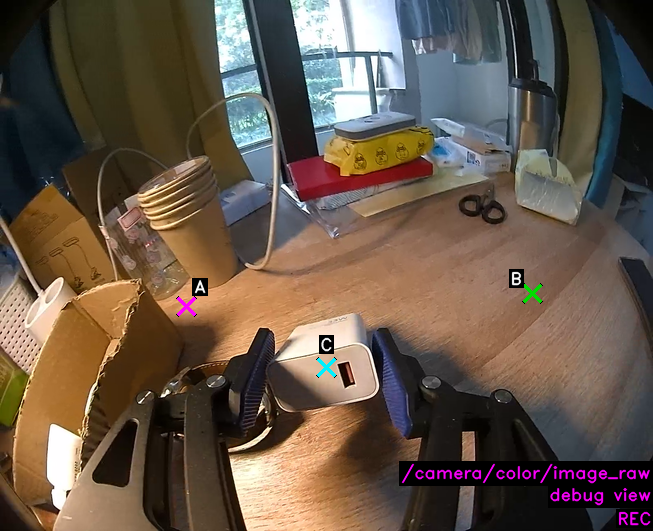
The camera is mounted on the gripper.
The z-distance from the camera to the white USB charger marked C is 0.10 metres.
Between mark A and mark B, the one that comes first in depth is mark B.
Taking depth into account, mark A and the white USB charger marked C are 0.18 metres apart.
